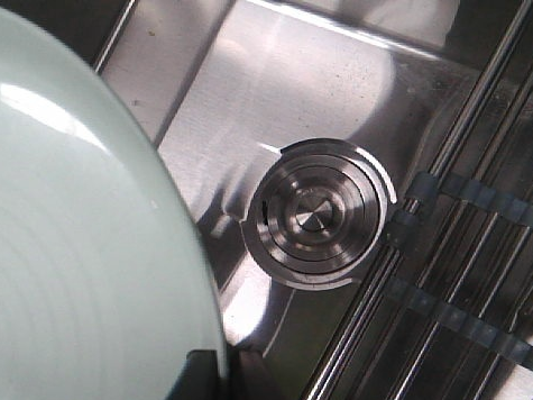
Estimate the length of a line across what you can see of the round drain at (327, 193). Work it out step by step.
True size ≈ 13.2 cm
Edges: (282, 282), (352, 144)
Size in pixels = √((352 − 282)² + (282 − 144)²) = 155 px
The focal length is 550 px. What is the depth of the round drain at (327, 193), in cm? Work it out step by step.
Depth = focal length × true size / size in pixels = 550 × 13.2 / 155 = 46.8 cm
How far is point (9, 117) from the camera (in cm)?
15.1
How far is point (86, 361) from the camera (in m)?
0.147
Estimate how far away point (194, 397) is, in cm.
9.2
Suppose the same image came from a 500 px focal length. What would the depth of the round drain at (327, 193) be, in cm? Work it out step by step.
Depth = focal length × true size / size in pixels = 500 × 13.2 / 155 = 42.6 cm
